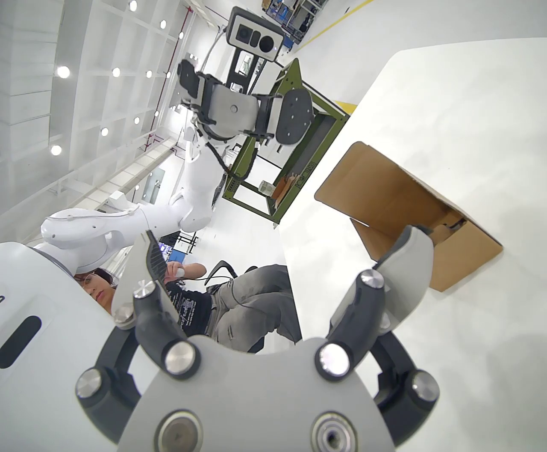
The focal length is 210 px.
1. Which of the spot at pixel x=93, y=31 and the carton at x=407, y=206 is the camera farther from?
The spot at pixel x=93, y=31 lies farther out.
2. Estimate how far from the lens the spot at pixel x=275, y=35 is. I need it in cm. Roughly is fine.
I'd say 24 cm.
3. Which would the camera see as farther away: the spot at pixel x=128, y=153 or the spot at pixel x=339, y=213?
The spot at pixel x=128, y=153 lies farther out.
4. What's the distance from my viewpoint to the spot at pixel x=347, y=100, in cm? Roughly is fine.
164 cm or so.
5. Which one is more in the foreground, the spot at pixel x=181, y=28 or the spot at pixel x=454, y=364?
The spot at pixel x=454, y=364, it seems.
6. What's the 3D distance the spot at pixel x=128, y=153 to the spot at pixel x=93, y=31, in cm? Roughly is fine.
Somewhere around 276 cm.
